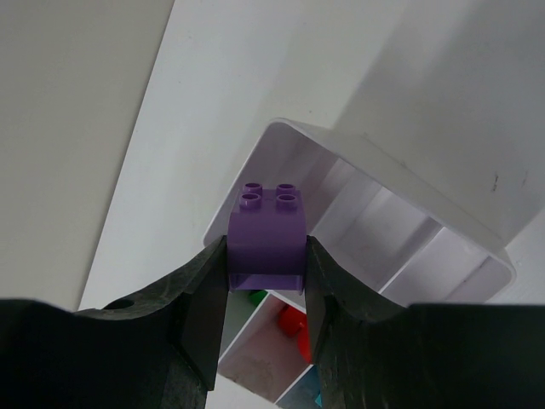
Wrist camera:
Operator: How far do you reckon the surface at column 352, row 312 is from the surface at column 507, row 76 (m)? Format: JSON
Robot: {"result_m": 0.236}
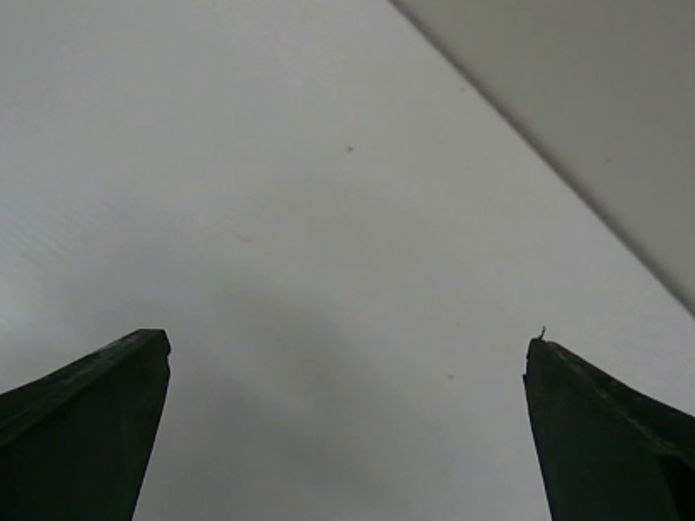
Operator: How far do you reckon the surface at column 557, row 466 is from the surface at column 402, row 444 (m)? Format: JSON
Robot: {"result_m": 0.194}
